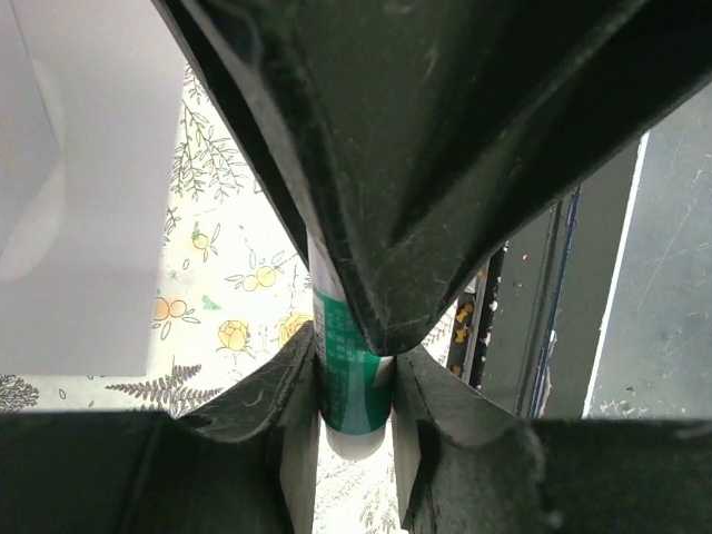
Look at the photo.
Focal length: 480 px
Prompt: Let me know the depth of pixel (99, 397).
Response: 0.256 m.

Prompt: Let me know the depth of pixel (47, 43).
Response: 0.220 m.

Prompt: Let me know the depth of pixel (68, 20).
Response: 0.222 m.

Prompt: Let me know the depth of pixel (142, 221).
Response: 0.249 m.

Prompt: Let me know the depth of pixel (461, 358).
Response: 0.353 m.

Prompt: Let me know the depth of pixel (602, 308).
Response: 0.400 m.

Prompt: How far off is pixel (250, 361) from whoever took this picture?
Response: 0.286 m.

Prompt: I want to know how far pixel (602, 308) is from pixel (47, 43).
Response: 0.417 m.

